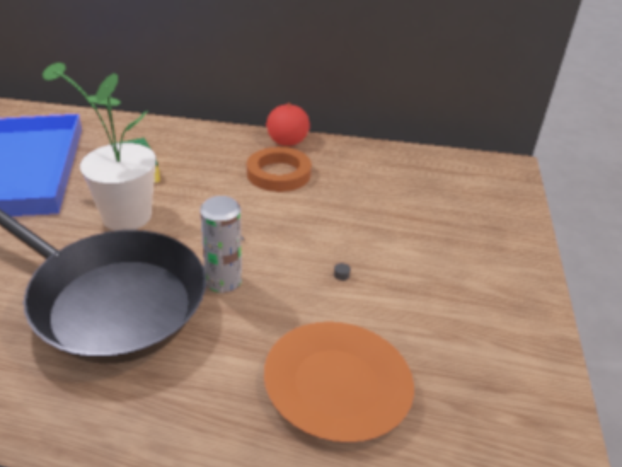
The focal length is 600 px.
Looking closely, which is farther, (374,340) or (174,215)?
(174,215)

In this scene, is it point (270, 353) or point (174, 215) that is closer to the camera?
point (270, 353)

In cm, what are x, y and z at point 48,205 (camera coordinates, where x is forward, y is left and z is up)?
(93.7, 43.3, 4.6)

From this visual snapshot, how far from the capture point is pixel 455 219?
3.281ft

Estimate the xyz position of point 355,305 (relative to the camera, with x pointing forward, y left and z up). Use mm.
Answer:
(827, -58, -98)

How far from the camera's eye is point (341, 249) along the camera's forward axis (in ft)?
3.021

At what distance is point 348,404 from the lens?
695mm

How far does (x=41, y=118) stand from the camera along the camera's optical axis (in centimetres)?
115.0

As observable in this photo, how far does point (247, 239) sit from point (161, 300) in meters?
0.184

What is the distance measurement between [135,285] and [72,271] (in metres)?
0.095

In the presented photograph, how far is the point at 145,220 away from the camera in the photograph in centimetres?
93.8

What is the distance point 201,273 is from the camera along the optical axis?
79.4 centimetres

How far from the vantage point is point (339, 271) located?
858 millimetres

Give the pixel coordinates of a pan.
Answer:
(108, 290)

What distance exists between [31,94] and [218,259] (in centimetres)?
87.6

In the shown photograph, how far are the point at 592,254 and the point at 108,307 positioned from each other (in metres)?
1.664

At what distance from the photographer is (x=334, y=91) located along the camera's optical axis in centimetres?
123.2
